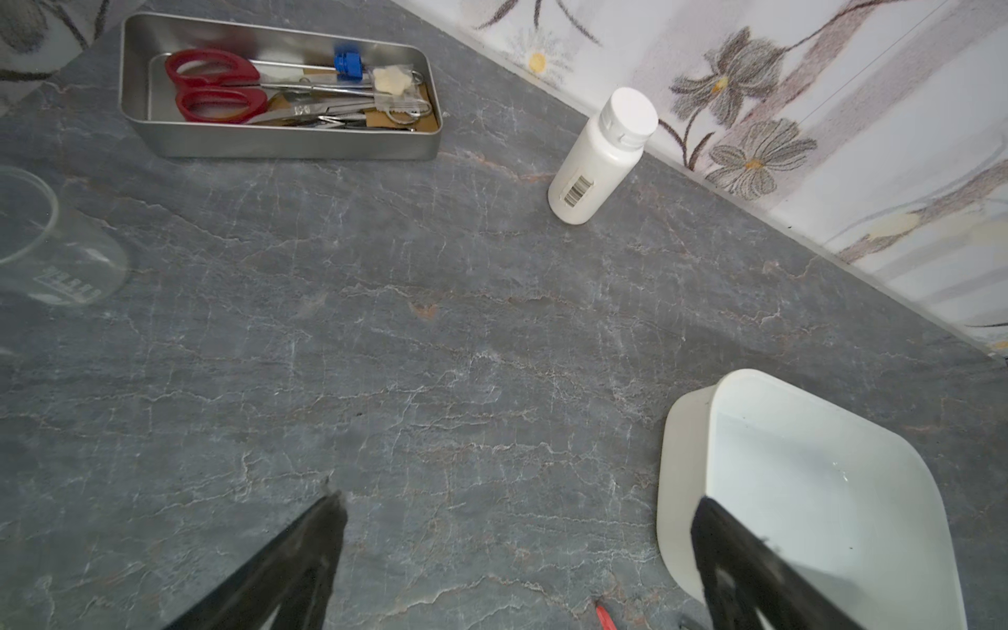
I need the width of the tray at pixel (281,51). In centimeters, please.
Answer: Approximately 9.9 cm
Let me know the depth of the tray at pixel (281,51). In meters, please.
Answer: Approximately 0.277 m
